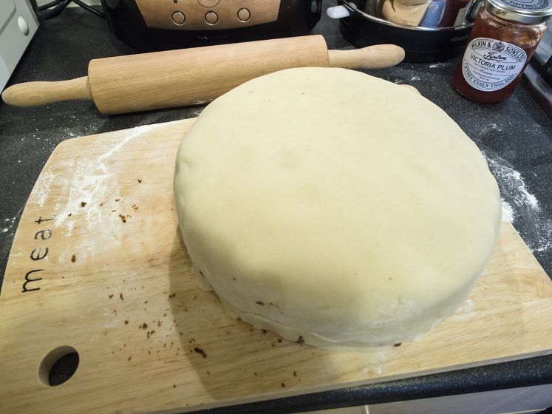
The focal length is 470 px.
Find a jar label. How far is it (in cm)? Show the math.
Pixel: (491, 63)
Edge pixels: (462, 69), (526, 58)
Apparent size = sqrt((526 - 462)**2 + (69 - 58)**2) = 65 px
Actual size ~ 6.1 cm
Distance = focal length * actual size / apparent size = 470 * 6.1 / 65 = 44.1 cm
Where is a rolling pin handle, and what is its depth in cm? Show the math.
Pixel: (366, 57)
Edge pixels: (328, 60), (403, 54)
Apparent size = sqrt((403 - 328)**2 + (60 - 54)**2) = 75 px
Actual size ~ 7.5 cm
Distance = focal length * actual size / apparent size = 470 * 7.5 / 75 = 47.0 cm
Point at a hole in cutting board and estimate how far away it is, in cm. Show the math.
Pixel: (58, 366)
Edge pixels: (42, 381), (76, 350)
Apparent size = sqrt((76 - 42)**2 + (381 - 350)**2) = 46 px
Actual size ~ 3.2 cm
Distance = focal length * actual size / apparent size = 470 * 3.2 / 46 = 32.7 cm
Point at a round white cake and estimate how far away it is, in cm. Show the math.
Pixel: (334, 208)
Edge pixels: (176, 165), (491, 250)
Apparent size = sqrt((491 - 176)**2 + (250 - 165)**2) = 326 px
Actual size ~ 20.3 cm
Distance = focal length * actual size / apparent size = 470 * 20.3 / 326 = 29.3 cm
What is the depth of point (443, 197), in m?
0.29
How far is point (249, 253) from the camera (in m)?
0.28
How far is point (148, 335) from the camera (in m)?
0.33
